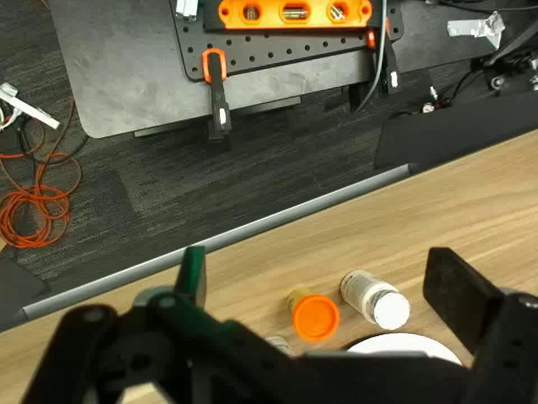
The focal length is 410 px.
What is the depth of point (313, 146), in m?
1.61
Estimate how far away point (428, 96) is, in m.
1.64
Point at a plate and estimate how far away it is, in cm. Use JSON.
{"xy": [408, 343], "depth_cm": 49.6}
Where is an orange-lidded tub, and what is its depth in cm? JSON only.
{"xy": [316, 317], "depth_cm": 44.7}
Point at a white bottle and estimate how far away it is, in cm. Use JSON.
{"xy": [374, 300], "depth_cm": 43.0}
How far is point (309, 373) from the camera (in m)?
0.08
